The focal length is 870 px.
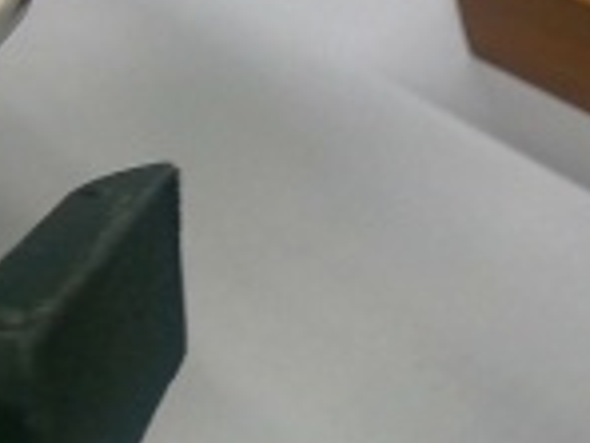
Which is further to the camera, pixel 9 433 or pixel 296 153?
pixel 296 153

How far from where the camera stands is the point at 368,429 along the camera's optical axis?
0.738 ft

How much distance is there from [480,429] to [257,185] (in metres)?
0.103

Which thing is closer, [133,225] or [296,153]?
[133,225]

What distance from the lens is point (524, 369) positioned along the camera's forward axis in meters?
0.219

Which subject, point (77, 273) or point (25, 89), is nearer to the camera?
point (77, 273)

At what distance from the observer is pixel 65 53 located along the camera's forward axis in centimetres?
33.0

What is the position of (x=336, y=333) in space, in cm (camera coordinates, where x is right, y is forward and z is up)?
(1.2, 24.1, -3.0)

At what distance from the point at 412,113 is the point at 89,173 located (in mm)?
109

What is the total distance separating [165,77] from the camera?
30.8 centimetres

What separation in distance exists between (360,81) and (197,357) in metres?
0.101

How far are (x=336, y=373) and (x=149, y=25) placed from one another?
157mm

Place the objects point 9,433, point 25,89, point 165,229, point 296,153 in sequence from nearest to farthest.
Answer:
point 9,433 → point 165,229 → point 296,153 → point 25,89

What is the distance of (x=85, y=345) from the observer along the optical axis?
7.4cm

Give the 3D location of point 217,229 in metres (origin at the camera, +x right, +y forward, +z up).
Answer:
(-0.023, 0.270, -0.002)

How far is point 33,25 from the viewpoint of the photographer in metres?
0.343

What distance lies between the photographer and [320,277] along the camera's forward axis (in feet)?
0.823

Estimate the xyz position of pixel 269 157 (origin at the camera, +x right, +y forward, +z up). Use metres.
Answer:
(-0.007, 0.278, 0.021)

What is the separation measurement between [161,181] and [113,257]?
0.042 ft

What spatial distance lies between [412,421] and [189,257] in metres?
0.086

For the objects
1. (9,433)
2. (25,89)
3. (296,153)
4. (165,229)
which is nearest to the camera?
(9,433)

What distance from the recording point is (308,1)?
0.307 metres

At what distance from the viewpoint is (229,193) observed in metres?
0.275
